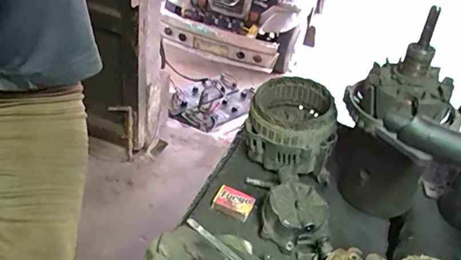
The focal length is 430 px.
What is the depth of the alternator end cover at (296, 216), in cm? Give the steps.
Edge pixels: (290, 178), (290, 253)
Physical size ~ 10.0 cm
Size in the image = 253 - 178 = 75 px
Distance from the camera = focal length * physical size / size in the image = 430 * 10.0 / 75 = 57.3 cm
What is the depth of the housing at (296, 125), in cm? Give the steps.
Edge pixels: (297, 76), (297, 173)
Physical size ~ 15.2 cm
Size in the image = 173 - 76 = 97 px
Distance from the camera = focal length * physical size / size in the image = 430 * 15.2 / 97 = 67.4 cm
